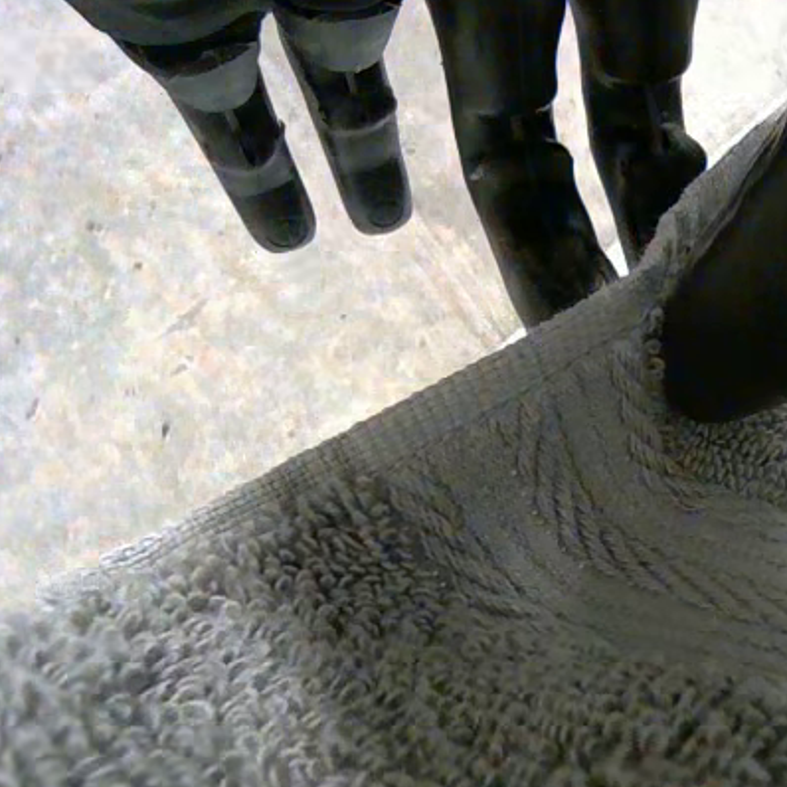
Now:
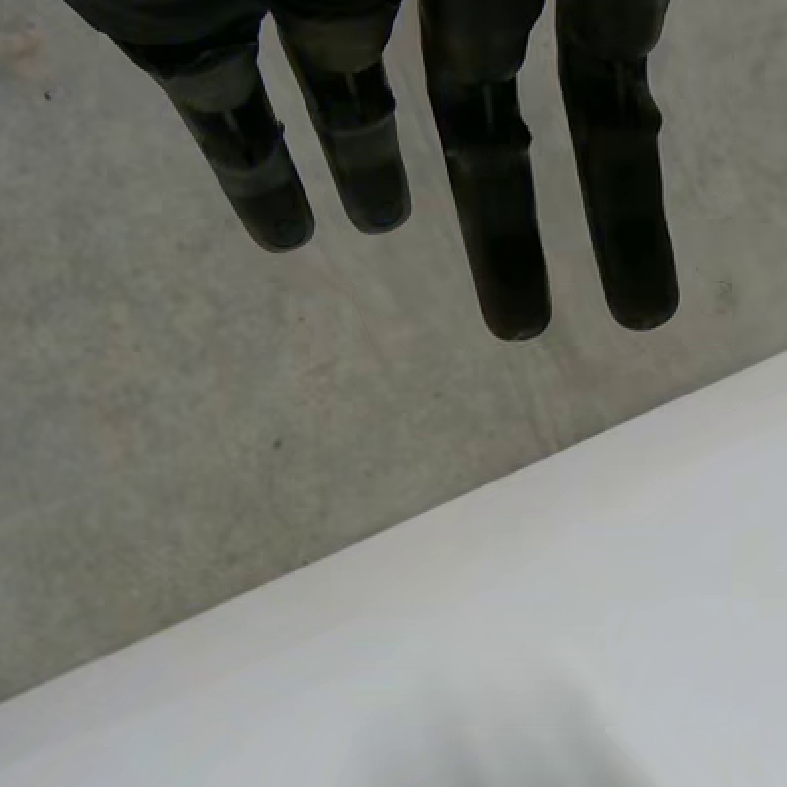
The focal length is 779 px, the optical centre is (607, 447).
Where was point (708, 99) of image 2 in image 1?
out of view
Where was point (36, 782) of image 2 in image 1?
out of view
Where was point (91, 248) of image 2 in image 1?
out of view
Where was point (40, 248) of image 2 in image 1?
out of view
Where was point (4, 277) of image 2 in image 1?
out of view
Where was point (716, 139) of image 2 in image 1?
out of view
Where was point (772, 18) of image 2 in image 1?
out of view
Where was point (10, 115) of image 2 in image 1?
out of view
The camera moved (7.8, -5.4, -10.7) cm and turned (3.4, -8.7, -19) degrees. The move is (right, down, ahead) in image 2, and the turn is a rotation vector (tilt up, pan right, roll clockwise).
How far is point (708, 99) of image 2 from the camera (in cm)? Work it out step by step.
Same point in image 1: out of view, so can't triangulate
Estimated depth ~ 70.9 cm
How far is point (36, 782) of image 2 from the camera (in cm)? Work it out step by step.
Same point in image 1: out of view, so can't triangulate
Estimated depth ~ 43.1 cm
